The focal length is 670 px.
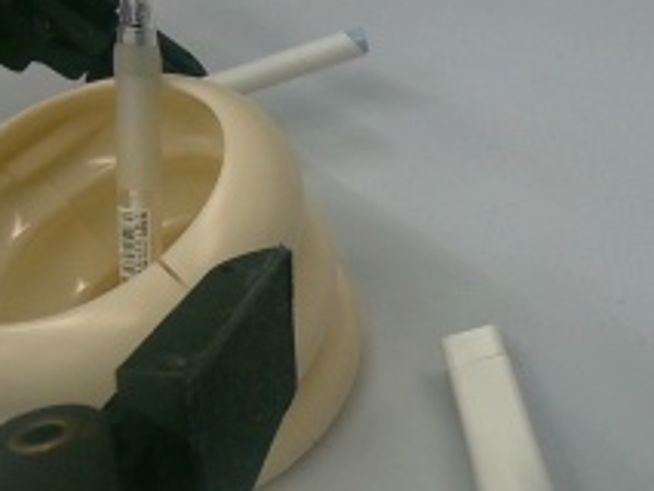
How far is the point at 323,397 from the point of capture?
0.203 meters

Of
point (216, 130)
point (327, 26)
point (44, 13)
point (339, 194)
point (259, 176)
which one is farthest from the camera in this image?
point (327, 26)

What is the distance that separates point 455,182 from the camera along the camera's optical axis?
0.889ft

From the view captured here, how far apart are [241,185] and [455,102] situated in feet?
0.549

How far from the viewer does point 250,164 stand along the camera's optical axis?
6.56 inches

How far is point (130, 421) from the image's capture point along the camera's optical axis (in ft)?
0.236

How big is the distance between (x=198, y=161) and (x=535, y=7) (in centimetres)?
21.2

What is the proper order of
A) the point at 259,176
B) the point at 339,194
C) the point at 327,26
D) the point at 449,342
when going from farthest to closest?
the point at 327,26 > the point at 339,194 > the point at 449,342 > the point at 259,176

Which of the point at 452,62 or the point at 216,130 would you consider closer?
the point at 216,130

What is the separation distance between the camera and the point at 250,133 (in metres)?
0.175

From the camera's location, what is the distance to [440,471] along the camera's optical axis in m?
0.203

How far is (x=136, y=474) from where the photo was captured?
2.84 inches

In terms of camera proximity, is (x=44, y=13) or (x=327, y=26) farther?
(x=327, y=26)

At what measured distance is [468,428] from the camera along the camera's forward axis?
0.624 ft

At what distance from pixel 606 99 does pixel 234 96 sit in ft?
0.564

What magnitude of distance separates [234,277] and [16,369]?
77mm

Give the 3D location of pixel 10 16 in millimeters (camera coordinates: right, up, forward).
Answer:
(-104, 77, 245)

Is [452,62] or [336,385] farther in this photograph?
[452,62]

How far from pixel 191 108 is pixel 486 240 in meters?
0.118

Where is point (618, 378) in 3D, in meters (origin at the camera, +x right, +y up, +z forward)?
(0.093, -0.043, 0.202)

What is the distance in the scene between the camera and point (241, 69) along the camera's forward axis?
11.57 inches

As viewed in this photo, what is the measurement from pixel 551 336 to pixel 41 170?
0.166 metres

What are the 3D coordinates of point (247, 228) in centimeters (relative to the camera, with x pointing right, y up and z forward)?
(-1.7, 0.4, 15.8)
